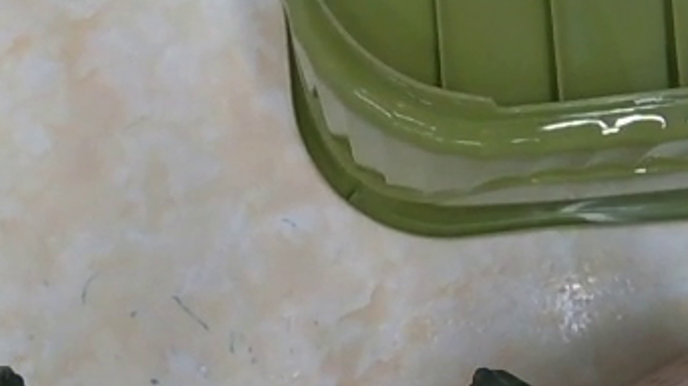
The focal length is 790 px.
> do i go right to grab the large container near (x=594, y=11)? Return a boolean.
True
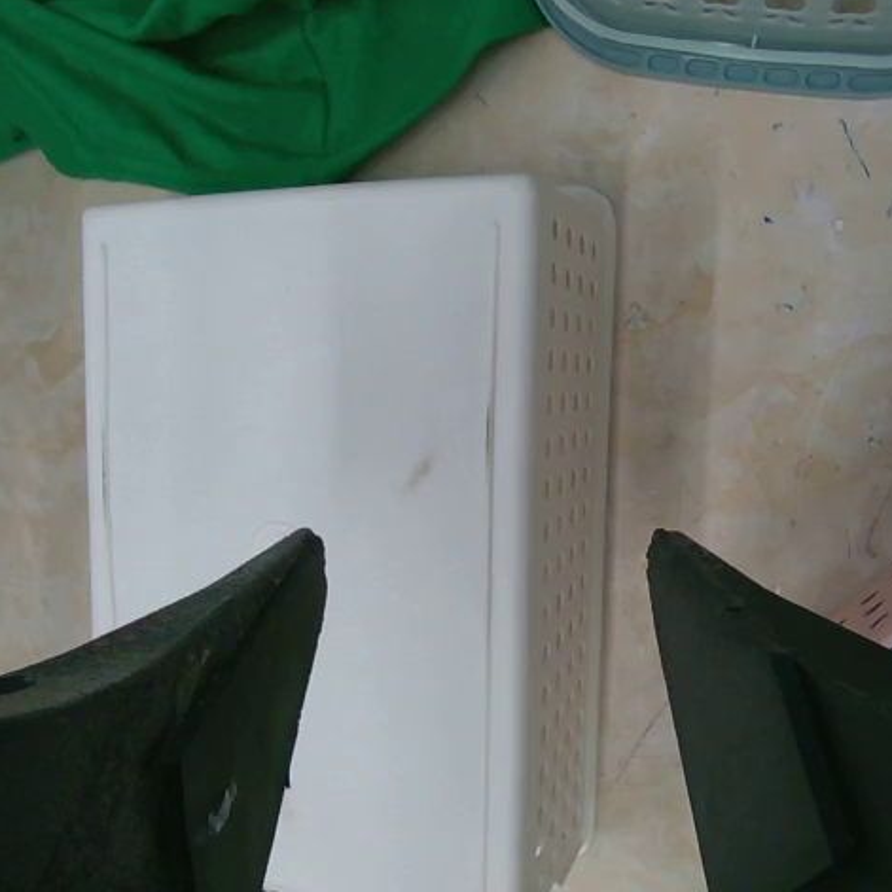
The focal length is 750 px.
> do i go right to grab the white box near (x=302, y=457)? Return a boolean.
False
